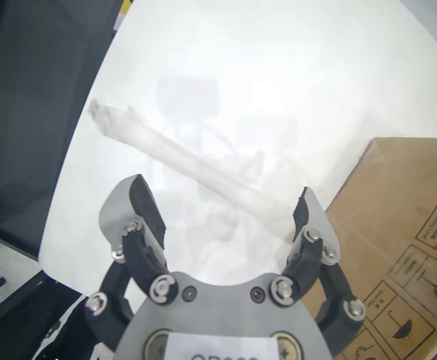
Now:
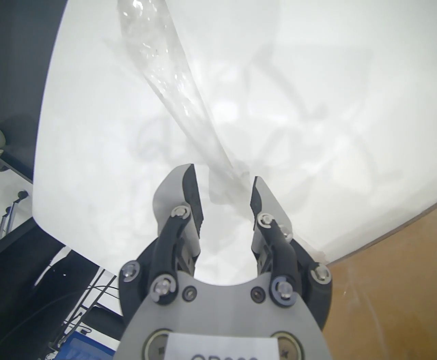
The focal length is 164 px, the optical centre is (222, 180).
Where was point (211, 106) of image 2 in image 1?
[199, 120]
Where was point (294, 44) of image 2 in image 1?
[239, 78]
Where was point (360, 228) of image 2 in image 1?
[324, 184]
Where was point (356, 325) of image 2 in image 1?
[352, 250]
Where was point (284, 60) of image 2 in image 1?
[235, 87]
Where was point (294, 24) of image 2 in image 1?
[236, 68]
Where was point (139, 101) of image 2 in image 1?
[150, 126]
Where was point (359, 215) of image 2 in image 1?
[318, 173]
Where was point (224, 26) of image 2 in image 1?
[199, 76]
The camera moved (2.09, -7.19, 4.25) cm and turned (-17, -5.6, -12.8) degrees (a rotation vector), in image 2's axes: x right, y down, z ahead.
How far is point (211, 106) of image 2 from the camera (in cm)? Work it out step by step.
In image 1: (199, 120)
Lens distortion: small
With the camera's turn undone = (199, 120) rotated by (17, 5.6, 12.8) degrees = (235, 54)
Parallax in y = 54 − 106 = -52 px
Pixels from centre = 54 − 180 = -126 px
Depth = (focal length × move down − pixels from centre × move ahead) / parallax = (164 × (-7.19) − (-126) × 4.25) / (-52) = (-1179.16 − (-535.5)) / (-52) = -643.66 / (-52) = 12.4 cm
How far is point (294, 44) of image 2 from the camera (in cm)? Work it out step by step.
In image 1: (239, 78)
Lens distortion: too large to triangulate
Estimated depth ≈ 9.8 cm
